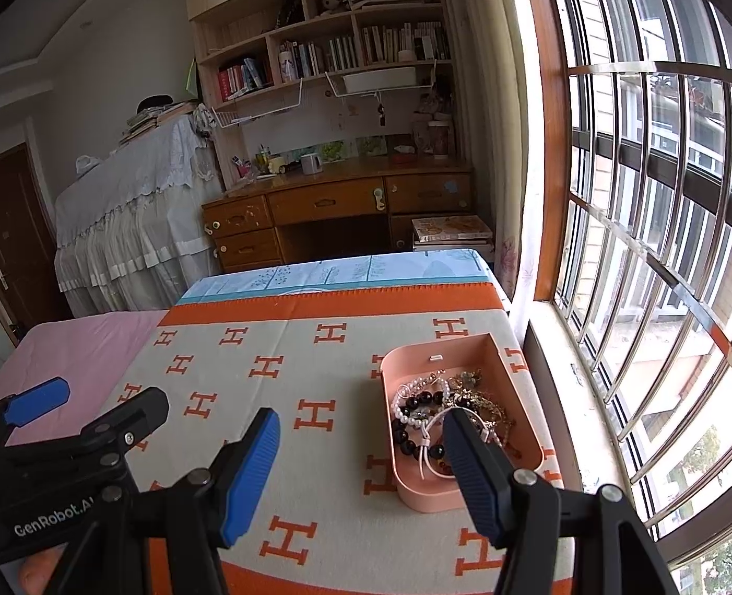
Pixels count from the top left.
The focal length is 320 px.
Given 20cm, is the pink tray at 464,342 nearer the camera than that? no
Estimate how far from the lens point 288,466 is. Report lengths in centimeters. about 29.0cm
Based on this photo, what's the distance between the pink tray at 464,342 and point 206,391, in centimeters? about 35.4cm
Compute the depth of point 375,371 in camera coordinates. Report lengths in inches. about 15.4in
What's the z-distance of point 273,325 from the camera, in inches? about 20.0in
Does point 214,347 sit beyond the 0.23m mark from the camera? yes
